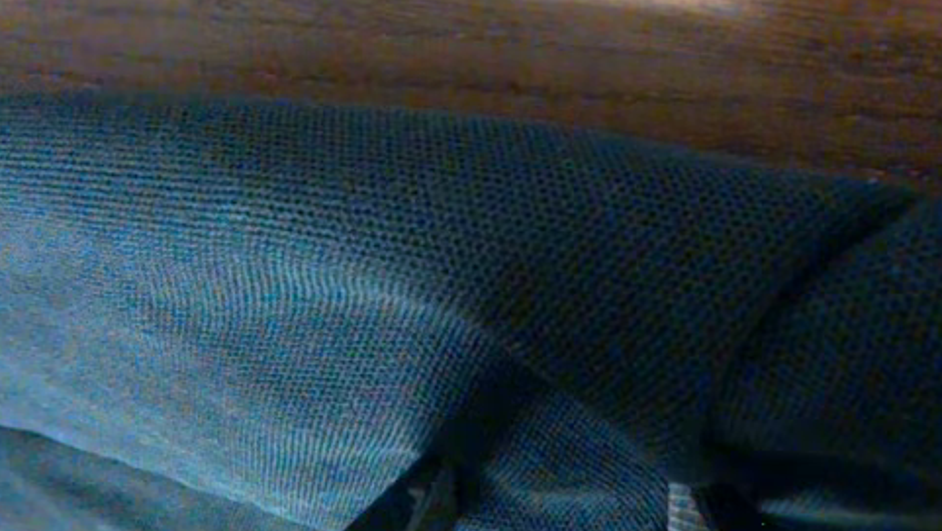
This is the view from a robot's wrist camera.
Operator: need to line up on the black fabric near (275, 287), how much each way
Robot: 3.7 cm left, 3.6 cm up
